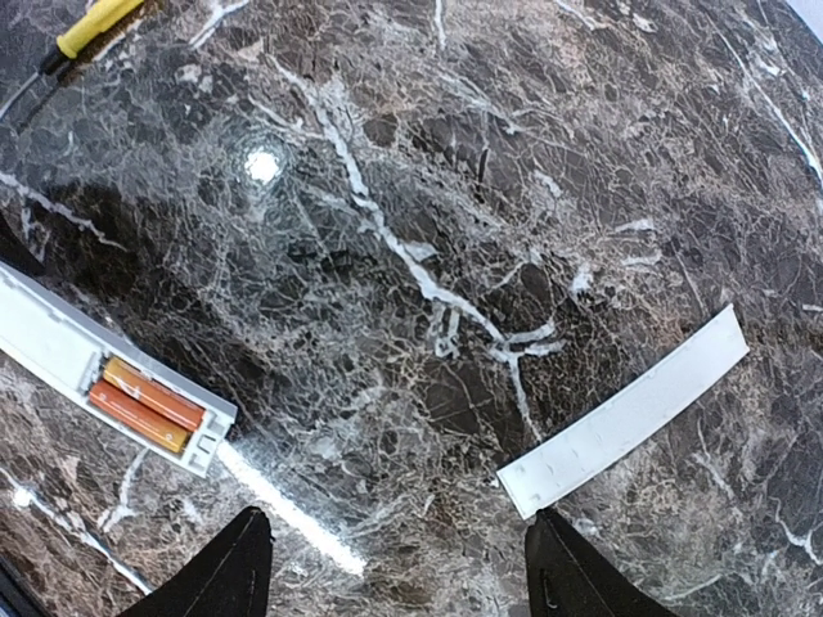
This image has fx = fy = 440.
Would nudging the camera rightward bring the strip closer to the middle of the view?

yes

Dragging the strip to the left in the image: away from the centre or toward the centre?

toward the centre

